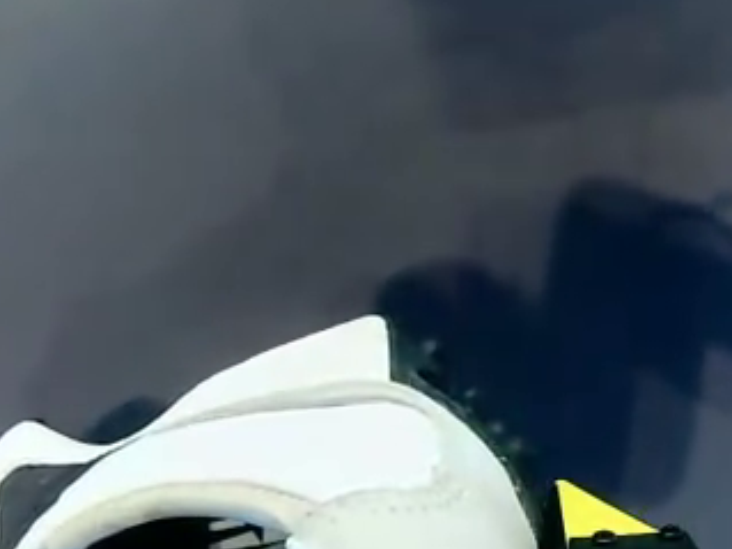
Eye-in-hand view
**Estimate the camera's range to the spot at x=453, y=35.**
0.263 meters

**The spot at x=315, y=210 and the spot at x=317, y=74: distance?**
0.081 meters

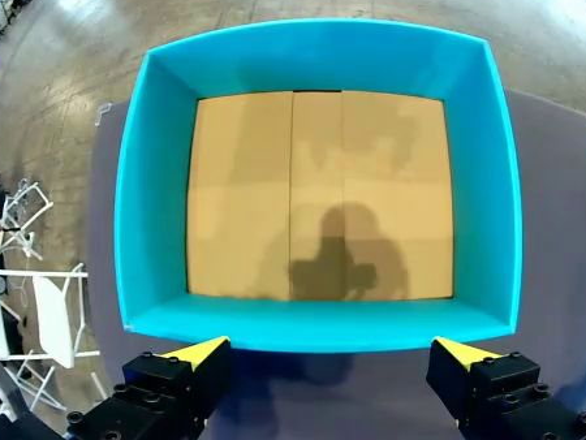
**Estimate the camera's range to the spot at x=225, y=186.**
0.358 meters

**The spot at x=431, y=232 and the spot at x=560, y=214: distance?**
0.258 meters

